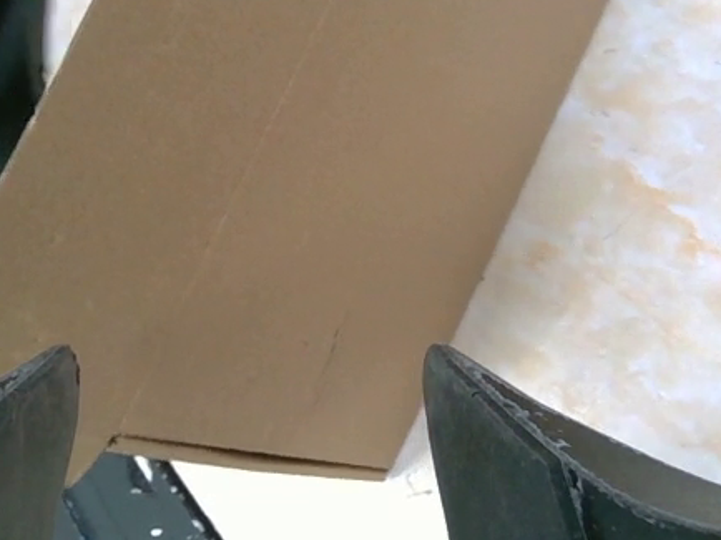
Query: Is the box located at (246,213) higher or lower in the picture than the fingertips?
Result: higher
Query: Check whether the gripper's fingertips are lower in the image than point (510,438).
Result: no
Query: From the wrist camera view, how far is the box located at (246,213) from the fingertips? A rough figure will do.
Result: ~2 in
